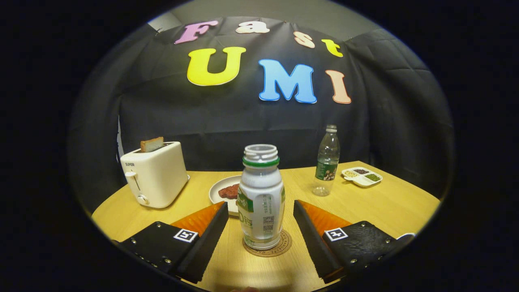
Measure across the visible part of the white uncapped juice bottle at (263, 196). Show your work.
Actual size ≈ 4.8 cm
Edges: (237, 196), (284, 196)
Size in the image = 284 − 237 = 47 px
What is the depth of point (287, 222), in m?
0.239
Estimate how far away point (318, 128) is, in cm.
69.1
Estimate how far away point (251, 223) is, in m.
0.130
